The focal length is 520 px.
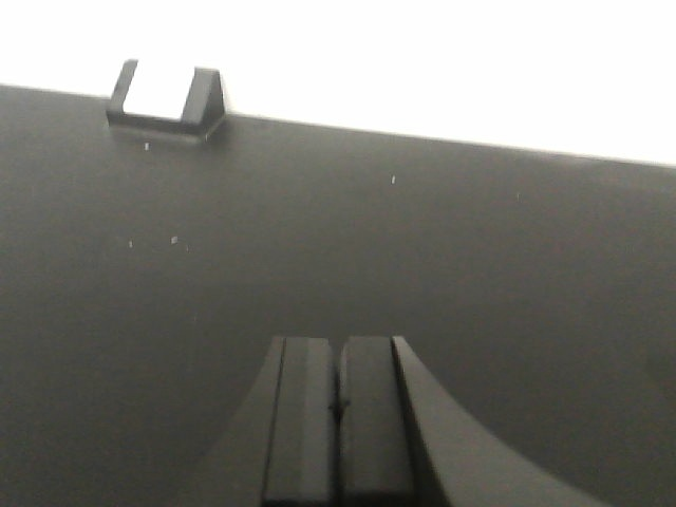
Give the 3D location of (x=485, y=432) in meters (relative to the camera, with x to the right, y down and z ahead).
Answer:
(0.023, 0.030, 0.081)

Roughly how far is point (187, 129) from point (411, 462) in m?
0.720

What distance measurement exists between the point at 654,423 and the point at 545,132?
0.444 m

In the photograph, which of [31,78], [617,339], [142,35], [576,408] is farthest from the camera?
[31,78]

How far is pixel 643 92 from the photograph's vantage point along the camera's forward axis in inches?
26.98

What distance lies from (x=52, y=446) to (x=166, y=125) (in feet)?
1.569

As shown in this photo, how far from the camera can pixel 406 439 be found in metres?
0.088

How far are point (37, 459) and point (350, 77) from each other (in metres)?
0.582

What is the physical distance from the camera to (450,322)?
1.604 ft

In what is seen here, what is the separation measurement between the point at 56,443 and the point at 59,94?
63.4 centimetres

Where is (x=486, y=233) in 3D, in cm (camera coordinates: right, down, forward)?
(17.0, -0.3, 60.3)

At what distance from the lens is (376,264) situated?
0.550 m

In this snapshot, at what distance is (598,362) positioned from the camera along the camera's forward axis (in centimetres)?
46.1

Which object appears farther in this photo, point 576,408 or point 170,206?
point 170,206

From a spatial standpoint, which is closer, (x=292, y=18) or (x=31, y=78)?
(x=292, y=18)

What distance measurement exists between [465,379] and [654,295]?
0.800ft

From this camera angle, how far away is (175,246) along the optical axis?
561 mm

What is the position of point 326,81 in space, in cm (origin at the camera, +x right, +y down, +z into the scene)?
(-1.7, -22.3, 75.4)

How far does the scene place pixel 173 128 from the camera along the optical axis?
0.742 m

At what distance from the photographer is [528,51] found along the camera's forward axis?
67.7cm

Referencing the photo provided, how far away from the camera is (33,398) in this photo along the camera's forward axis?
1.340 ft

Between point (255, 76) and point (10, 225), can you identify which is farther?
point (255, 76)

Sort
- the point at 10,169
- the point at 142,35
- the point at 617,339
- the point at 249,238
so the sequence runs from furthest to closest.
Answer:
the point at 142,35 > the point at 10,169 > the point at 249,238 > the point at 617,339
